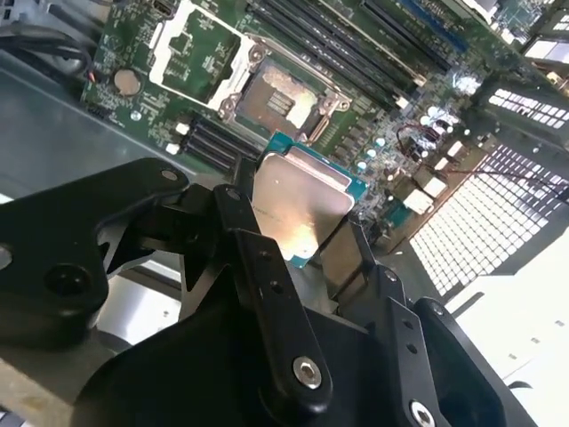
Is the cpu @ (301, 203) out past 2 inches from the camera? Yes.
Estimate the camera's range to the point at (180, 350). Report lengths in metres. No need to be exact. 0.06
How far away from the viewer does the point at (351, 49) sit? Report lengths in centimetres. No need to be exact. 28
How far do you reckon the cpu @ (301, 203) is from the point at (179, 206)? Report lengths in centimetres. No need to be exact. 5
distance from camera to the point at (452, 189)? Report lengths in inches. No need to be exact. 12
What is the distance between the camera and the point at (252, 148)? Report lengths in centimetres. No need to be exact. 31
